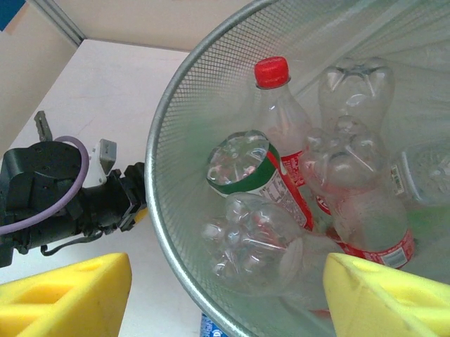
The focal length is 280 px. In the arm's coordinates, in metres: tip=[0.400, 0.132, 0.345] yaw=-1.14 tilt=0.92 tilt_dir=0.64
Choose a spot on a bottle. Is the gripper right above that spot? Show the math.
Bottle: pixel (263, 255)
Going straight down, the gripper lands at: (263, 278)
Offset right in the picture: about 0.001 m
Offset up in the picture: about 0.013 m
Picture right, in the arm's axes = (cos(yaw), sin(yaw)) = (cos(-1.14), sin(-1.14)) = (0.418, -0.909)
Picture up, in the arm's axes = (-sin(yaw), cos(yaw)) = (0.909, 0.418)
Move = offset right * picture right + offset up * picture up = 0.001 * (0.418, -0.909) + 0.013 * (0.909, 0.418) = (0.012, 0.005) m
New position = tip + move = (0.400, 0.132) + (0.012, 0.005) = (0.412, 0.137) m
Length of the move = sqrt(0.012^2 + 0.005^2) = 0.013 m
Lined up (within 0.02 m)? 0.013 < 0.02, so yes
